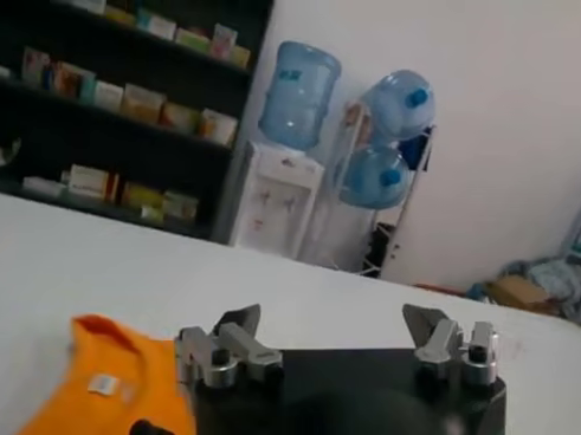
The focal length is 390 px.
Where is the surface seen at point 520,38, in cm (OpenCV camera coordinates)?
(113.7, -88.6, 186.1)

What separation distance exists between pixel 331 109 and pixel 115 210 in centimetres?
103.0

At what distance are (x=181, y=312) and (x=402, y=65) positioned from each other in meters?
1.749

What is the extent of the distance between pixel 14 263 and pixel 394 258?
1.931 metres

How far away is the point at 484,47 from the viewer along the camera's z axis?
6.065ft

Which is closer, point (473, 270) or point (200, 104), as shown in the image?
point (200, 104)

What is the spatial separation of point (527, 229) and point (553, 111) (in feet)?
2.225

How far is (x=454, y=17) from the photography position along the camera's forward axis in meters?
1.778

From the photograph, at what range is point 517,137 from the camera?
2033 mm

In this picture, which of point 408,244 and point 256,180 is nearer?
point 256,180

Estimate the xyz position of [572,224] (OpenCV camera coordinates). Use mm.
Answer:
(1726, 40, 2268)

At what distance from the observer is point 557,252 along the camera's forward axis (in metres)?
2.312

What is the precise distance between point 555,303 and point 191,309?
2.368 meters

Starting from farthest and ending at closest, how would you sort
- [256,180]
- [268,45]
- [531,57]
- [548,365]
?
[531,57]
[268,45]
[256,180]
[548,365]

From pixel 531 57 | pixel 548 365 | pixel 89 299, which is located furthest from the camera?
pixel 531 57

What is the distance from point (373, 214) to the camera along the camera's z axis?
2.024m

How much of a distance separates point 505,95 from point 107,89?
1872 millimetres

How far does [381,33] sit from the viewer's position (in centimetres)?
175.8

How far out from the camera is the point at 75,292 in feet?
1.280

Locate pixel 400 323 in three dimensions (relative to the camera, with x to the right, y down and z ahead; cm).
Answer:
(15.5, 14.8, 53.5)

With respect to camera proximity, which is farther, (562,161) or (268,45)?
(562,161)

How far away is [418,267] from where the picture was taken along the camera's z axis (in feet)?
7.129

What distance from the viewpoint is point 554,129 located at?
6.733 ft
